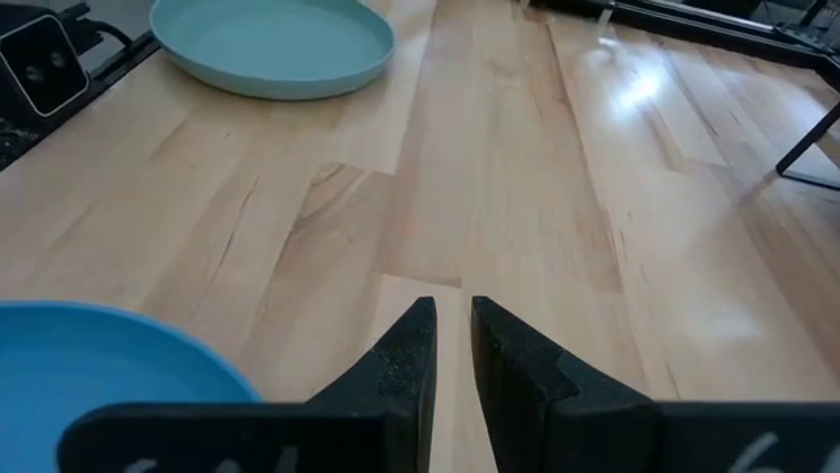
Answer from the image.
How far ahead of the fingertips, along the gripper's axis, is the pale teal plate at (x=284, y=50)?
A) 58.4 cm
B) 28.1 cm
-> B
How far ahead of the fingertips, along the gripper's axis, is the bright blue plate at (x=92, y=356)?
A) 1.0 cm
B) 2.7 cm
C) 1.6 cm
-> B
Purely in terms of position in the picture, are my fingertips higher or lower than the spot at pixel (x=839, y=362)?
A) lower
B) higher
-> B
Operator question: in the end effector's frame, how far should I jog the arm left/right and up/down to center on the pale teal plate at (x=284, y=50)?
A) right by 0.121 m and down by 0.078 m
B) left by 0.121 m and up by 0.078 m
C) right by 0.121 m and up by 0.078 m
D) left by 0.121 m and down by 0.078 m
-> B
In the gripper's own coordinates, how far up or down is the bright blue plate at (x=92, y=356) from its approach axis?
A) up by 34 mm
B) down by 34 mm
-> B
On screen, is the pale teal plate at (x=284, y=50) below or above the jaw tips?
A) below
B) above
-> B
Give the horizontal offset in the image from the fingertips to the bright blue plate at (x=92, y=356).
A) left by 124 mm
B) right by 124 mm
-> A
